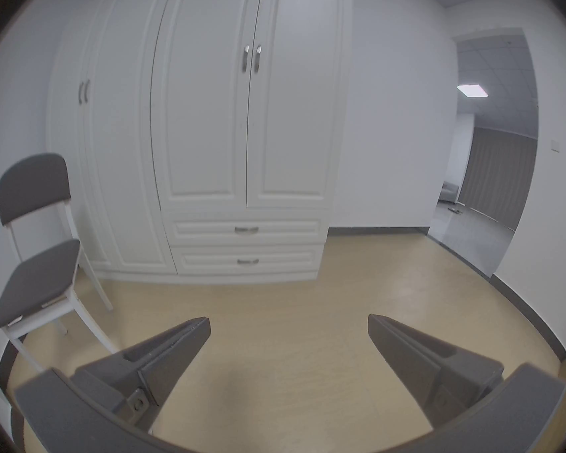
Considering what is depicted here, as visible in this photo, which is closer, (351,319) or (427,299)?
(351,319)

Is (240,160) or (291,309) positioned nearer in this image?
(240,160)

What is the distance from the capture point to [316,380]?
0.482 m

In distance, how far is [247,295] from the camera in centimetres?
85.9

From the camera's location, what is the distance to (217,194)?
702mm

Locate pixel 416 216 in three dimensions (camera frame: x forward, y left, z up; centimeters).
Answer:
(161.3, -147.7, 12.0)

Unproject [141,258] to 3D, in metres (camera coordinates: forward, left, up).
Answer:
(0.764, 0.768, -0.168)

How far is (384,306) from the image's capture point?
81.2cm

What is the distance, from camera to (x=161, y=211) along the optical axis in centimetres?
68.3

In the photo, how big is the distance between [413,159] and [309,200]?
51.91 inches

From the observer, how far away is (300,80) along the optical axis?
0.553 metres

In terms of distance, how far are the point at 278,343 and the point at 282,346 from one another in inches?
0.86

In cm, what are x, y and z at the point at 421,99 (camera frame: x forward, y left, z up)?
(105.8, -122.2, 114.7)

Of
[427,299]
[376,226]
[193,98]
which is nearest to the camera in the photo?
[193,98]

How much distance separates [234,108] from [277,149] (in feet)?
0.764

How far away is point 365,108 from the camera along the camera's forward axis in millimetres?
1084

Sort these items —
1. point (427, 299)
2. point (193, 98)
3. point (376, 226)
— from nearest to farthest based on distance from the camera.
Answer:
point (193, 98) → point (427, 299) → point (376, 226)

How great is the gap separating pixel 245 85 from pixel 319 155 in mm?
406

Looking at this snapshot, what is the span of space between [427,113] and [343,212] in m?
1.274

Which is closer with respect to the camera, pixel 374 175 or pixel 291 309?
pixel 291 309

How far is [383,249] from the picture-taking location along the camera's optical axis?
1378 mm

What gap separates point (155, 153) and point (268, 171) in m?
0.481

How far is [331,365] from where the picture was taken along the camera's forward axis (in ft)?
1.756
